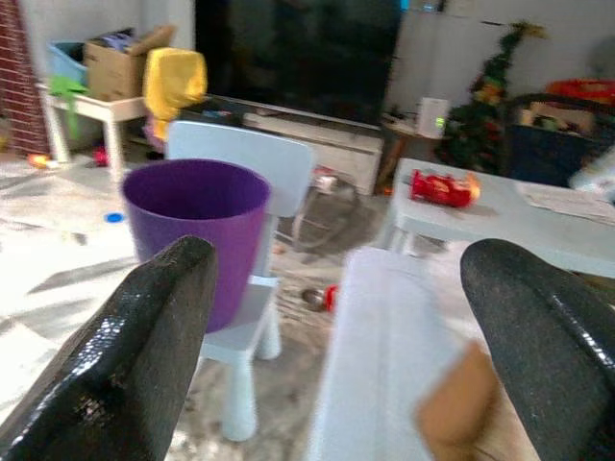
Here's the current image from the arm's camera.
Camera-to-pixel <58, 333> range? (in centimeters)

115.2

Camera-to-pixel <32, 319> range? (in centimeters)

118.7

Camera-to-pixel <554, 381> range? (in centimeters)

6.8

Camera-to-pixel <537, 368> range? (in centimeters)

7.2

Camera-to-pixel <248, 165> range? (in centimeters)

95.7

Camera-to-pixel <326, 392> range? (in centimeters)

20.7

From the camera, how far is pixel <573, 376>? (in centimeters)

6.4

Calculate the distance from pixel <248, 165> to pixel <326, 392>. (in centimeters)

80.1

